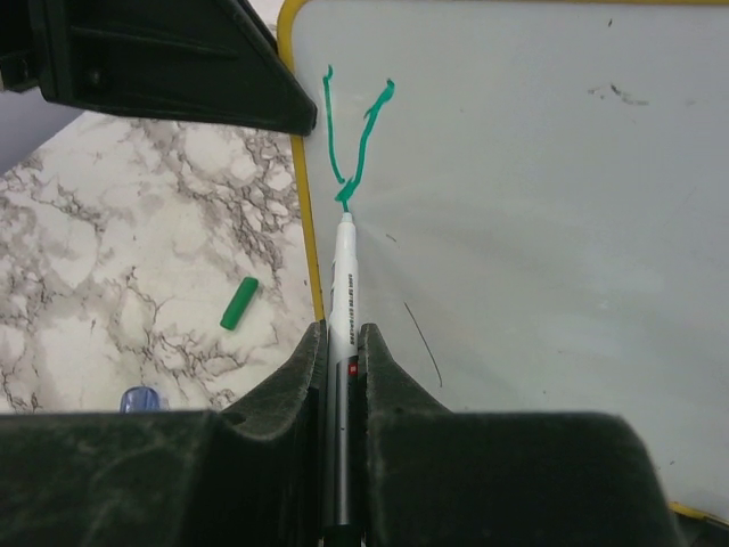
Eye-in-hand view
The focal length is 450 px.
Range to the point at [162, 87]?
15.0 centimeters.

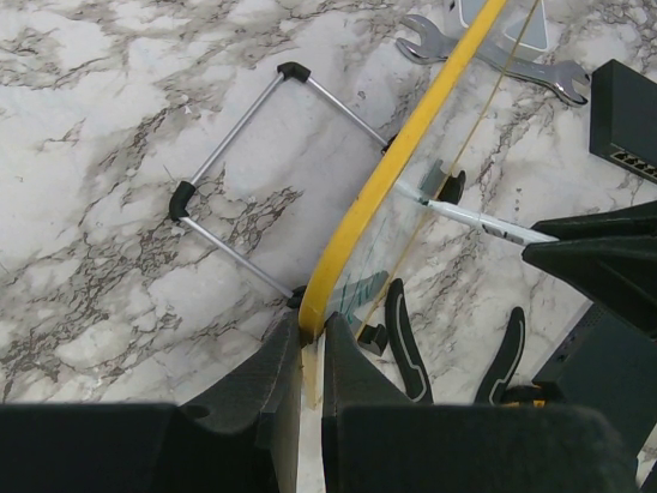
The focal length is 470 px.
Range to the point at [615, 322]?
39.4 centimeters.

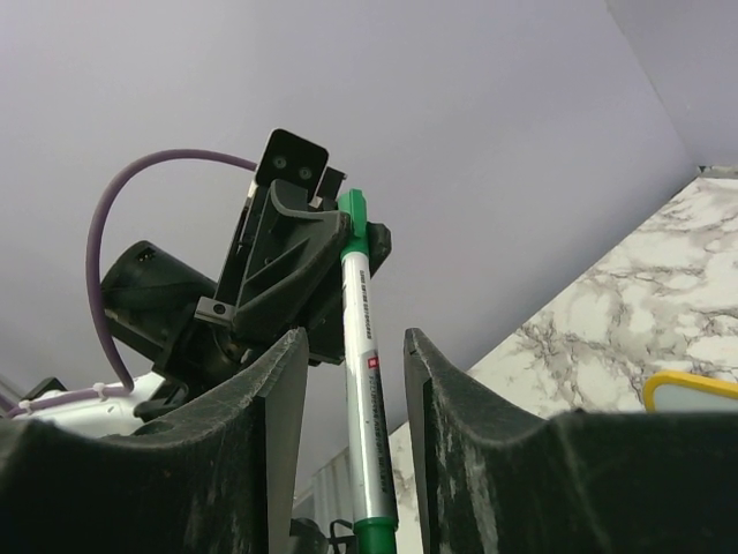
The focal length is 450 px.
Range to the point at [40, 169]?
59.4 centimeters.

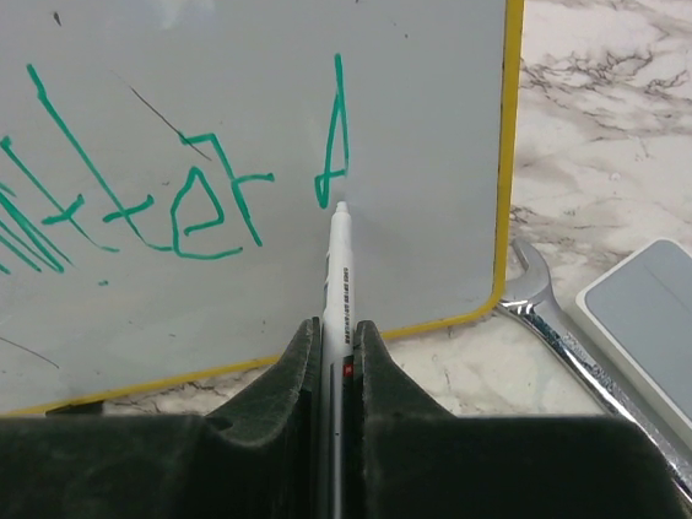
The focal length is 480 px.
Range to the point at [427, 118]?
16.7 centimeters.

